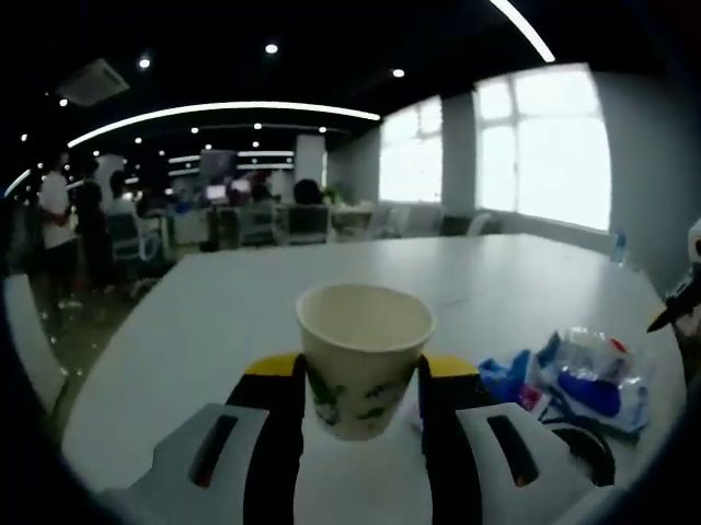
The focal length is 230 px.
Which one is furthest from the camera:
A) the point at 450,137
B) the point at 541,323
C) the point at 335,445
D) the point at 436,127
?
the point at 436,127

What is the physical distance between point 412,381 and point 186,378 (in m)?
0.253

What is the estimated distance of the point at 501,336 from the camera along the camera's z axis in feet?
0.956

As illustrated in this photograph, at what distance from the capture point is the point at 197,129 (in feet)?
11.090

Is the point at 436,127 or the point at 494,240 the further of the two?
the point at 436,127

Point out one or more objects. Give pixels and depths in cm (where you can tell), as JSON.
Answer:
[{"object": "white table", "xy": [329, 267], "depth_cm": 62.8}, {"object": "white paper cup", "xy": [365, 356], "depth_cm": 8.2}, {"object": "bagged bottle", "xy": [592, 377]}]

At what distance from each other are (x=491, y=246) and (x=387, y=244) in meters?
0.533

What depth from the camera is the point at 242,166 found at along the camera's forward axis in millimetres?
5056

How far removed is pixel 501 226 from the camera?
2318mm

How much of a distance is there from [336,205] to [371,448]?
130.60 inches

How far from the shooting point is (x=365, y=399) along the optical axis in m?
0.089

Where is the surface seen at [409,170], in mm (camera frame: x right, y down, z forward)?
(839, -1475, 3711)

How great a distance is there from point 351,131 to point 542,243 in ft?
16.303

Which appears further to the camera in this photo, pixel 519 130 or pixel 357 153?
pixel 357 153

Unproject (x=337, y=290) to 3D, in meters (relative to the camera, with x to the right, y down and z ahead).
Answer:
(-0.012, 0.019, 0.129)

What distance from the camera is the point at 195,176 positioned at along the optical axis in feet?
13.959

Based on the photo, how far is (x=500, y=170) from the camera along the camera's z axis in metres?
2.222

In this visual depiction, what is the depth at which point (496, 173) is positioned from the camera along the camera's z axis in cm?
227.1
